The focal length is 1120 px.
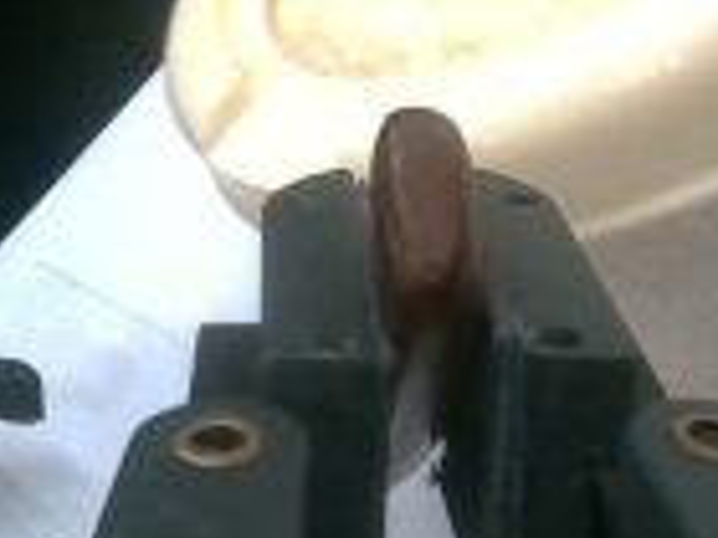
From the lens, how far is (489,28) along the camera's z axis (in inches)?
7.60

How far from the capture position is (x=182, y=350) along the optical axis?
0.443 m

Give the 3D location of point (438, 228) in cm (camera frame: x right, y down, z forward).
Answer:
(0.6, -0.3, 9.0)

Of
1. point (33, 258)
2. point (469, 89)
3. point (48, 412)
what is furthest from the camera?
point (33, 258)

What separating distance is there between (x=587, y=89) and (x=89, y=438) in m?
0.327

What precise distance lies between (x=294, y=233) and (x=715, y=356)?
0.417 ft

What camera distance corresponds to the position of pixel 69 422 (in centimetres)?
45.3

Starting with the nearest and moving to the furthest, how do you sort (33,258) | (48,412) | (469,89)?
(469,89) < (48,412) < (33,258)

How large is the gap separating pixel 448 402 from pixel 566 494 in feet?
0.048

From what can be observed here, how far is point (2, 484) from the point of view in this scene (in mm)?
450

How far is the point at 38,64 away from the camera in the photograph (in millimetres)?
1274

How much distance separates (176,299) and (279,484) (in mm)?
405

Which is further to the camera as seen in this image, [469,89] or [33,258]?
[33,258]

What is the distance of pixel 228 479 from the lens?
0.068 metres

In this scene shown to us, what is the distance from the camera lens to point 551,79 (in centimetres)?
16.2

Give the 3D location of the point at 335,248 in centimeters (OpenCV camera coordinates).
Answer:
(-0.2, -0.2, 9.5)

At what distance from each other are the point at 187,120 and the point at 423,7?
0.175 ft

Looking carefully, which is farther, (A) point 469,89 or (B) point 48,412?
(B) point 48,412

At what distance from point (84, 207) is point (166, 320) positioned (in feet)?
0.430

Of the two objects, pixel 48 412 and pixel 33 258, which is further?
pixel 33 258

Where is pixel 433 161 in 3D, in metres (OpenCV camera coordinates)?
(0.006, -0.009, 0.095)

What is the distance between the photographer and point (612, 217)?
16.6cm

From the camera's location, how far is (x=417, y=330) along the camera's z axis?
8.9 cm
